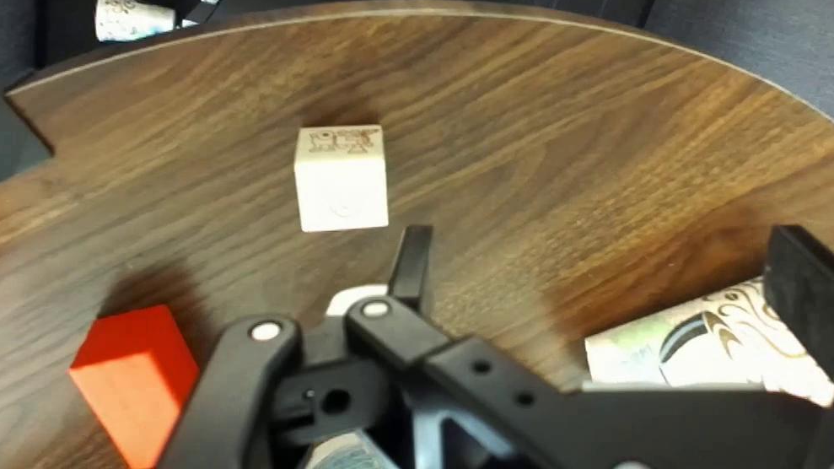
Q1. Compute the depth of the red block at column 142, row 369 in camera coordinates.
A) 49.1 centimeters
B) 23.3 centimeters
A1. B

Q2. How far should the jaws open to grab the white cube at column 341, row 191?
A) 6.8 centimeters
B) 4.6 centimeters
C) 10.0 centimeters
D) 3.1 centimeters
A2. D

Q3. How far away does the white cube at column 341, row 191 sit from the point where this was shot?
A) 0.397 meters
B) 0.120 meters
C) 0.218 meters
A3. C

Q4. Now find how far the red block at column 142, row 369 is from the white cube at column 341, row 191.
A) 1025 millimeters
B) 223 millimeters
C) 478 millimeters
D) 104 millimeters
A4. D

